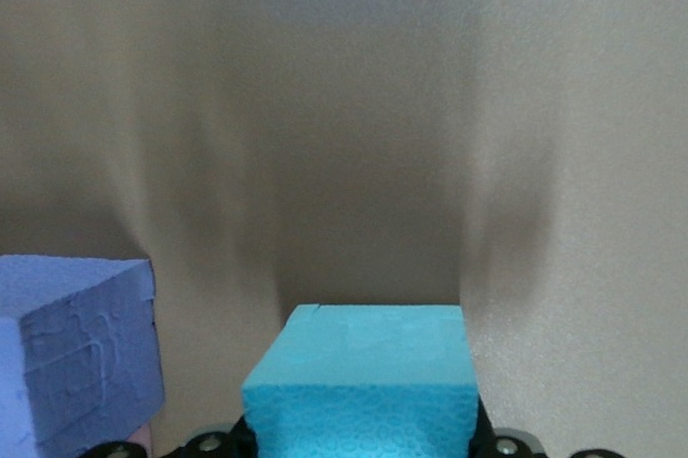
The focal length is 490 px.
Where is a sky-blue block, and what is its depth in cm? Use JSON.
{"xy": [358, 397], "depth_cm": 11.6}
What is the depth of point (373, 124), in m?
0.17
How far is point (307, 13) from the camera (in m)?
0.16
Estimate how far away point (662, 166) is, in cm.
16.1
